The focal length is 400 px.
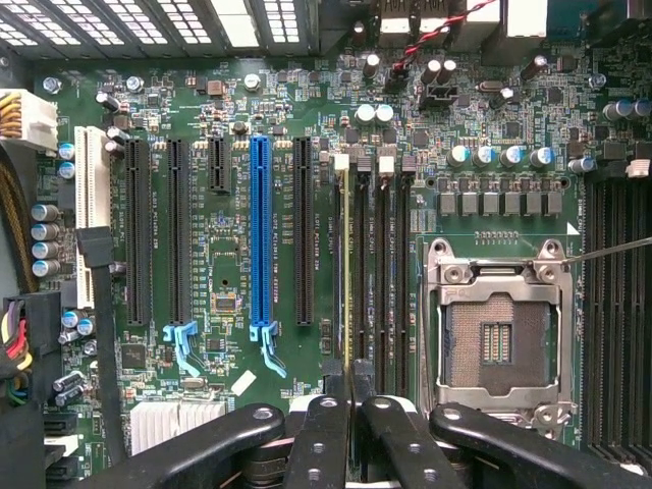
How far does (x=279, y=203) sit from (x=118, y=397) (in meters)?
0.13

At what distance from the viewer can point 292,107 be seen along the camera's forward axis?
0.20 meters

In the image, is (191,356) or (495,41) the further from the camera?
(191,356)

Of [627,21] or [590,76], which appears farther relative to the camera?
[590,76]

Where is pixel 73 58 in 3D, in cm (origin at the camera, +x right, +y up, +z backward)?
(-12.7, 9.7, -20.1)

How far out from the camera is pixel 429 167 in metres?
0.20

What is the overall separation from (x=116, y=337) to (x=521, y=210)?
0.21m

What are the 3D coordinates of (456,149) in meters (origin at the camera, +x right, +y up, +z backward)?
(0.064, 0.049, -0.195)

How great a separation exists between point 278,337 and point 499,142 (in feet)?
0.49

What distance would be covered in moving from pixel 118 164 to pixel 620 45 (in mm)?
261

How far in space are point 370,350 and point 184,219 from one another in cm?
11.4

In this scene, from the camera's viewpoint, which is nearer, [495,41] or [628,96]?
[495,41]

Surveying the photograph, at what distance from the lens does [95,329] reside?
200 mm

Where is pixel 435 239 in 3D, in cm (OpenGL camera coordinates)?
(5.6, 0.5, -20.2)

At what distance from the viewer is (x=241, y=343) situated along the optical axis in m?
0.20

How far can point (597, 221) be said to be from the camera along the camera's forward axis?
199 millimetres

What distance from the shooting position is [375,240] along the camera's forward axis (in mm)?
202

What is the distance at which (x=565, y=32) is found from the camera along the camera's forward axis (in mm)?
197

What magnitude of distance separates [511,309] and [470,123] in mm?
95

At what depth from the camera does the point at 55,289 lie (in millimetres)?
204

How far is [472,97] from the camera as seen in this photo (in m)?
0.20
